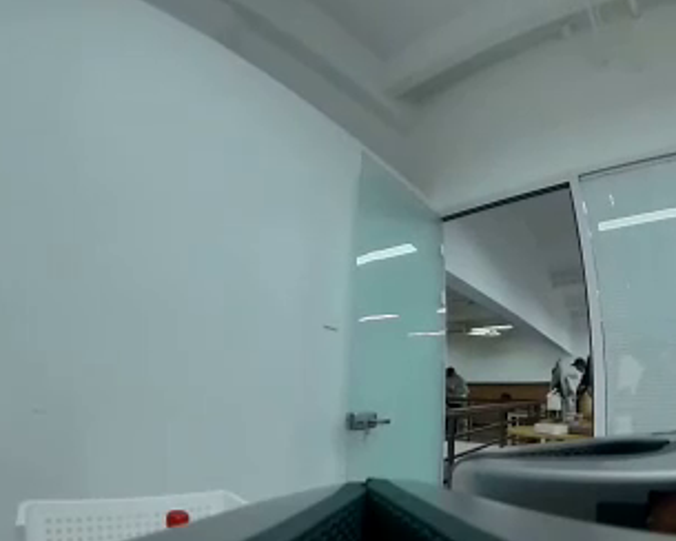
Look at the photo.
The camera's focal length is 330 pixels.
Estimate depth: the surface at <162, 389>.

The surface at <162, 389> is at a depth of 0.94 meters.

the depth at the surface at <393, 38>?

The surface at <393, 38> is at a depth of 2.23 meters.

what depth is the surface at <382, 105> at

The distance from the camera to the surface at <382, 105> is 2.38 meters.

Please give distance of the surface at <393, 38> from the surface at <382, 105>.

The estimated distance from the surface at <382, 105> to the surface at <393, 38> is 0.50 meters.

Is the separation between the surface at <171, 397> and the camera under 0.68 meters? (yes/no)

no

